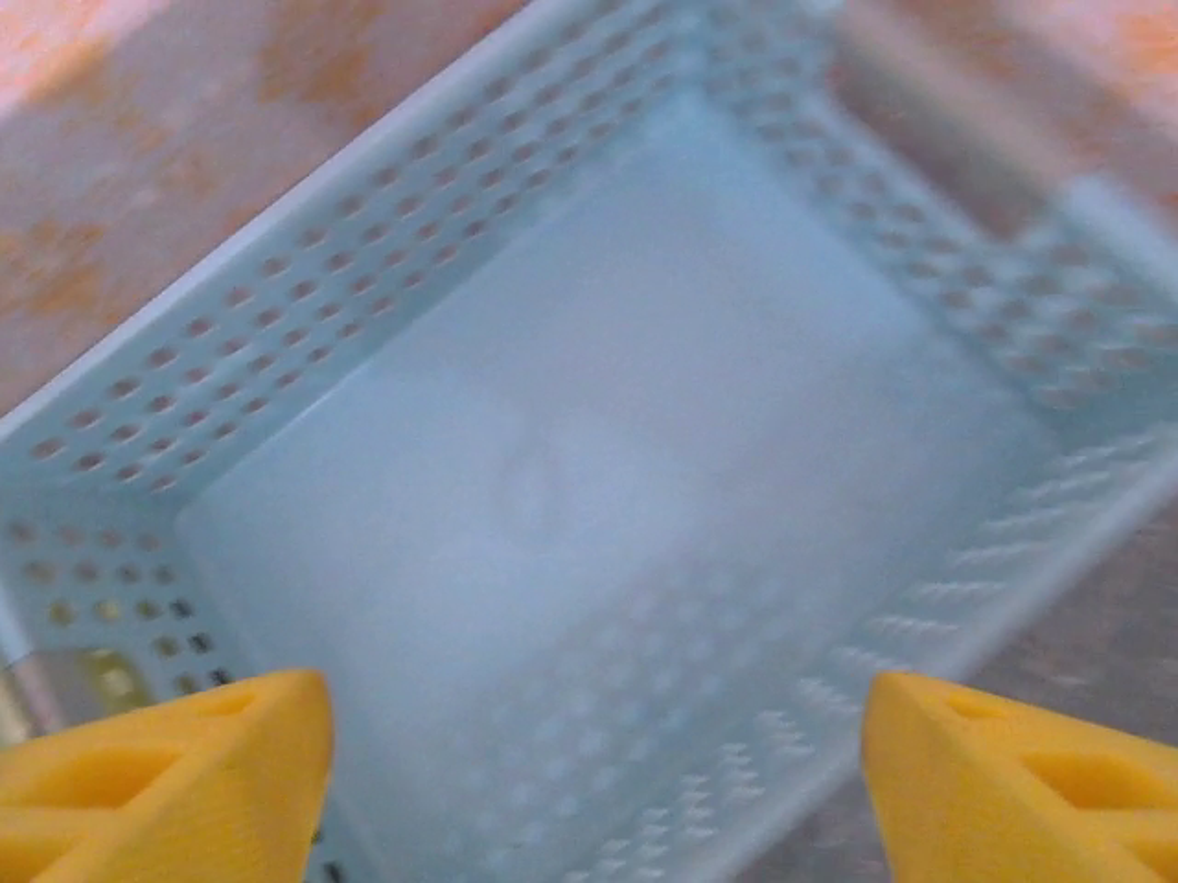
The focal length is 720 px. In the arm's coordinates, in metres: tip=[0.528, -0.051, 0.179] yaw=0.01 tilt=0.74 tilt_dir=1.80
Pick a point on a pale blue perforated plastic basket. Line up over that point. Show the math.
Pale blue perforated plastic basket: pixel (615, 418)
Spot straight below the gripper: (688, 657)
Offset right in the image ~ -0.024 m
Offset up in the image ~ 0.084 m
Image right, in the arm's axes = (cos(yaw), sin(yaw)) = (cos(0.01), sin(0.01)) = (1.000, 0.010)
Image up, in the arm's axes = (-sin(yaw), cos(yaw)) = (-0.010, 1.000)
Move = offset right * image right + offset up * image up = -0.024 * (1.000, 0.010) + 0.084 * (-0.010, 1.000) = (-0.025, 0.084) m
Goal = tip + move = (0.528, -0.051) + (-0.025, 0.084) = (0.503, 0.033) m
Distance to move = sqrt((-0.025)**2 + 0.084**2) = 0.088 m
Lined up to begin with (within 0.02 m)? 0.088 >= 0.02, so no
